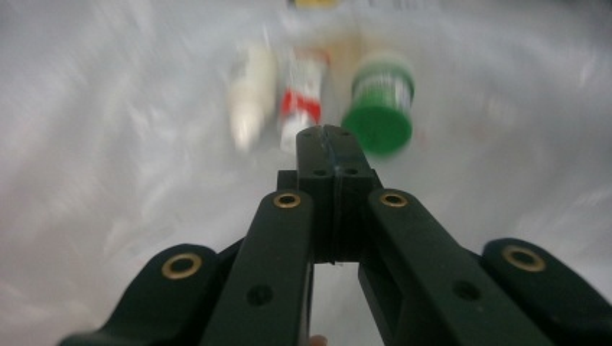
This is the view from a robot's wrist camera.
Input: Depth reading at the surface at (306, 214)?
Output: Its depth is about 76 mm.
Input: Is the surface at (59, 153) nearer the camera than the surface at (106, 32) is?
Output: yes
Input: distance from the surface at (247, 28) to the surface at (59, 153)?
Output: Just about 162 mm.
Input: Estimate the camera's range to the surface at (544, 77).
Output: Depth: 237 mm.
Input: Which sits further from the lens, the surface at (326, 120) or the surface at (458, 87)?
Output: My answer is the surface at (458, 87).
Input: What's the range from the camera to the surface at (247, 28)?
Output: Estimated at 251 mm.
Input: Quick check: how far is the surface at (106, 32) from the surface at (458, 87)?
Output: It's about 257 mm.
